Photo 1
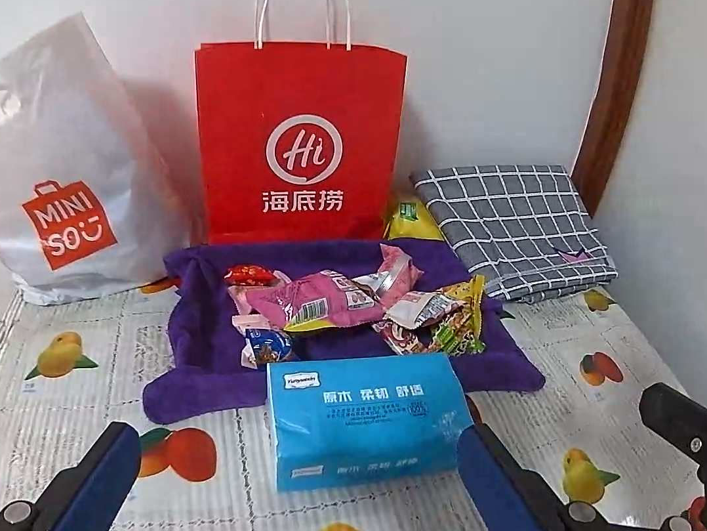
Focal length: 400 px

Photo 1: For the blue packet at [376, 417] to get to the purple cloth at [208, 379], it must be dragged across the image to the left.
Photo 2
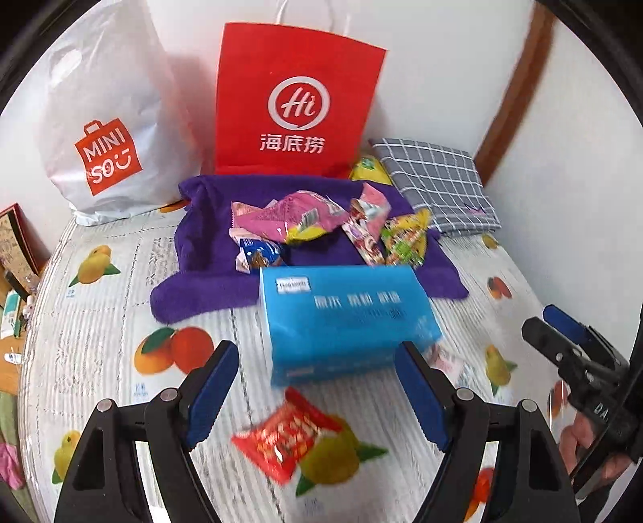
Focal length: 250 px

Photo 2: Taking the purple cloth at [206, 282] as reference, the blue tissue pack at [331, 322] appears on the right side in the photo.
